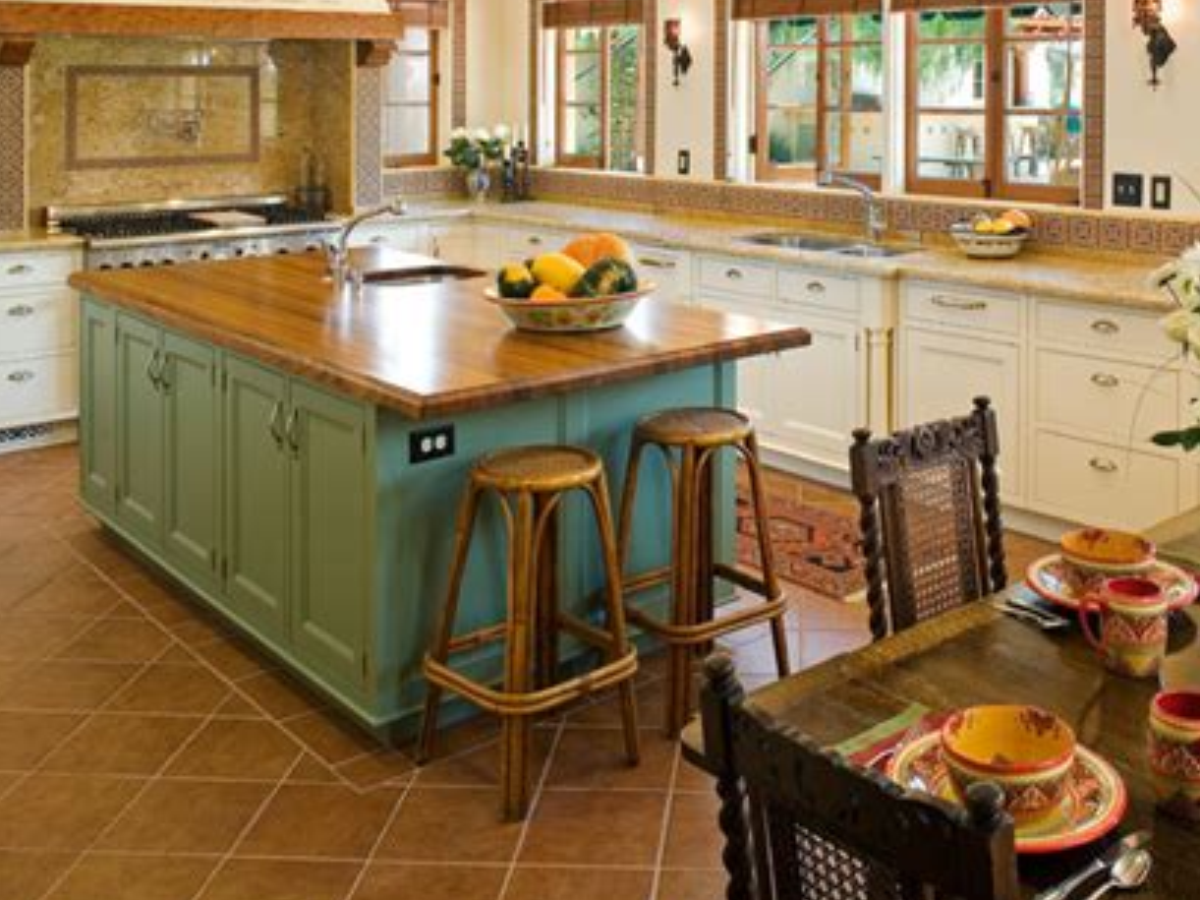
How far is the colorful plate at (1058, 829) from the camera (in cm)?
152.7
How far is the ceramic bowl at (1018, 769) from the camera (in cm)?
155.0
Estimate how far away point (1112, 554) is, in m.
2.164
